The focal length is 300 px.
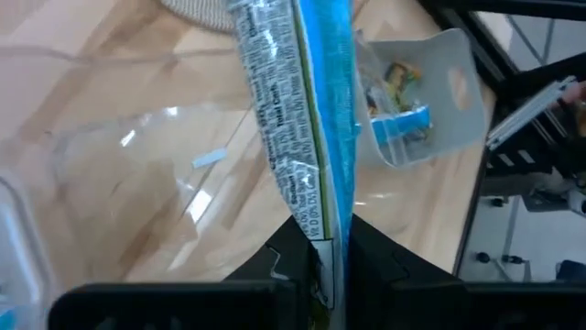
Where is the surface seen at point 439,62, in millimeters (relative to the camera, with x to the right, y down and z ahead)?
(190, -138, 387)

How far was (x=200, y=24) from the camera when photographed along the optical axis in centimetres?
28.2

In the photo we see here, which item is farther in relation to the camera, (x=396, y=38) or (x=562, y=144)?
(x=562, y=144)

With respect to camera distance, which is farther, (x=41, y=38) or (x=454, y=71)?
(x=454, y=71)

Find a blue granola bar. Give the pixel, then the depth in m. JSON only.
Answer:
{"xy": [307, 119], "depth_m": 0.072}

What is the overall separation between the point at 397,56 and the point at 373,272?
0.381 metres

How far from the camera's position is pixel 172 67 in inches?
10.49

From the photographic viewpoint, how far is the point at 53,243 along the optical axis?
211mm

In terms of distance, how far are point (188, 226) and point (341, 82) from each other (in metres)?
0.225

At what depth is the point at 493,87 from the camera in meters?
0.527

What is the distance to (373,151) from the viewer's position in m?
0.273

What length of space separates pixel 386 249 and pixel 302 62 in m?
0.049

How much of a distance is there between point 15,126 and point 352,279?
257 millimetres

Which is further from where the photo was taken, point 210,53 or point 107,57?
point 210,53

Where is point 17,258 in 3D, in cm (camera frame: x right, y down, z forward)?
(-18.8, 6.2, 19.9)

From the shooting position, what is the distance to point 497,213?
1988mm

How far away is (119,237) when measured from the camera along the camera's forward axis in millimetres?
232

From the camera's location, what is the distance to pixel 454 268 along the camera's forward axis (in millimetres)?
425
